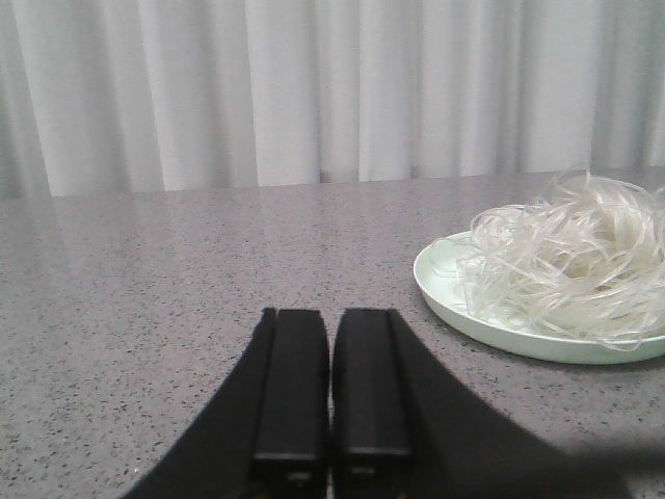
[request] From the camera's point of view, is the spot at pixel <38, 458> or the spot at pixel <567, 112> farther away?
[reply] spot at pixel <567, 112>
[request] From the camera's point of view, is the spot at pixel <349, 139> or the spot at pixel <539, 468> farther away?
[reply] spot at pixel <349, 139>
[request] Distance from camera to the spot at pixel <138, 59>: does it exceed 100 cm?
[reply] No.
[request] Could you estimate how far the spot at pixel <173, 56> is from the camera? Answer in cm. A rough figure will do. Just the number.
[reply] 69
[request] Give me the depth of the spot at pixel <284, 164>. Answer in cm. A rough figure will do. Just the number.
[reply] 73
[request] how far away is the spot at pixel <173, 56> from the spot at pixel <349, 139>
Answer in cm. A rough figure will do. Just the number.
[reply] 26
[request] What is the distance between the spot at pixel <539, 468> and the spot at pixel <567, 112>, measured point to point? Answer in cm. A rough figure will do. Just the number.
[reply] 75
